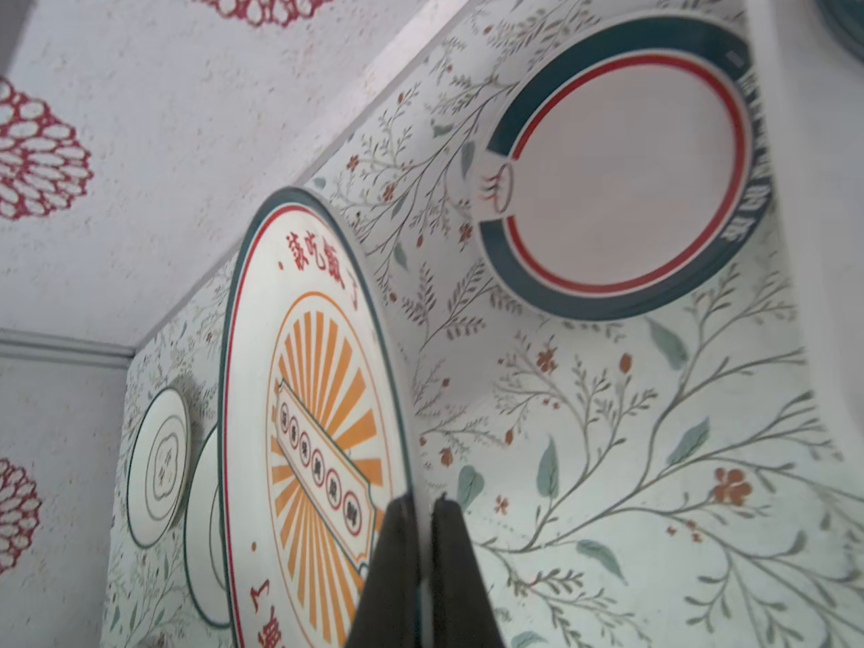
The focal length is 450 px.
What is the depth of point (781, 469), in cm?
20.4
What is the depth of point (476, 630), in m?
0.063
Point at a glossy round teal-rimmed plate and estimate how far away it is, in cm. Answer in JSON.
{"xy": [622, 173], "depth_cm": 28.9}
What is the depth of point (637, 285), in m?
0.254
